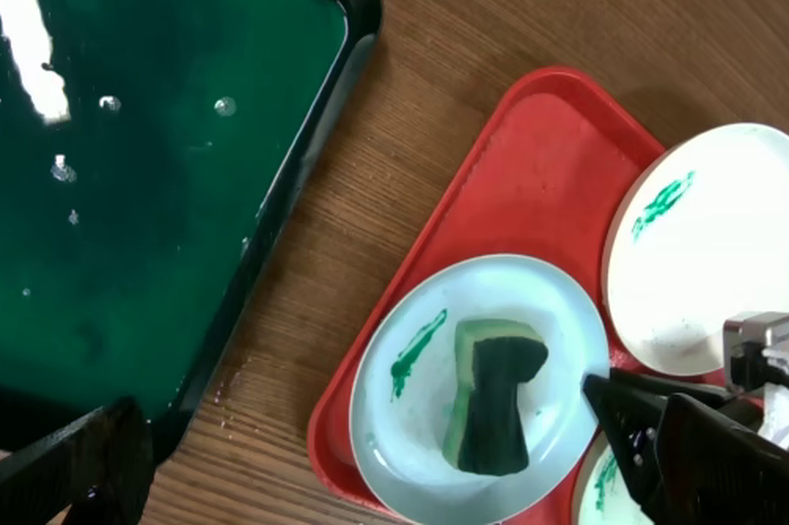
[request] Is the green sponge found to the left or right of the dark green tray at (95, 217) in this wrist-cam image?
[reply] right
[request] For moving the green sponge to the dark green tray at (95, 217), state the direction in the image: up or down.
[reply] up
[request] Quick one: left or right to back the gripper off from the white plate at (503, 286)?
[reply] left
